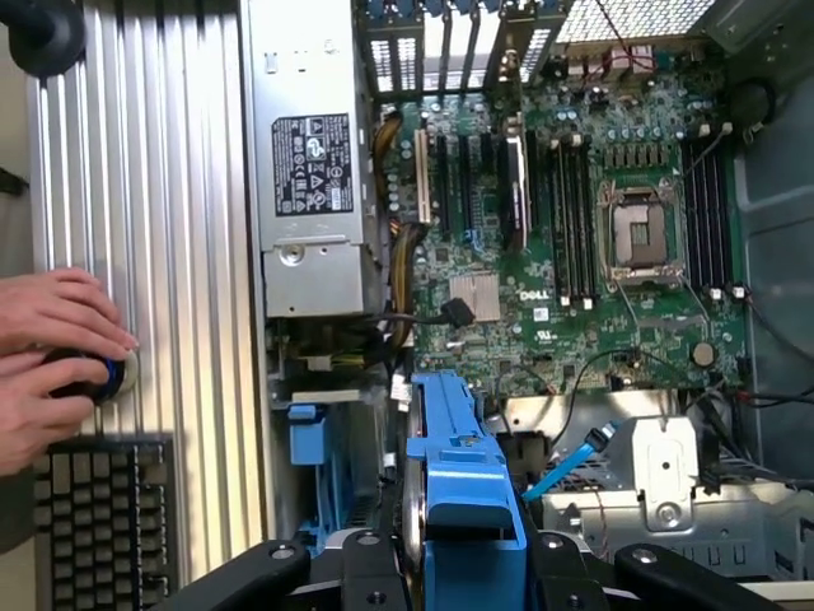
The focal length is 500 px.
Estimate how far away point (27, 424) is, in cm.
38.5
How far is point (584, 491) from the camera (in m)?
0.383
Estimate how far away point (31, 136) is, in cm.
50.4
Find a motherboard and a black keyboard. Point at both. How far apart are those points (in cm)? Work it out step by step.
Motherboard: at (617, 257), depth ≈ 46.0 cm
Black keyboard: at (103, 493), depth ≈ 45.9 cm
Offset across the image ≈ 52.3 cm
Depth offset = 46.0 − 45.9 = 0.1 cm
Distance = √(offset across the image² + depth offset²) = √(52.3² + 0.1²) = 52.3 cm
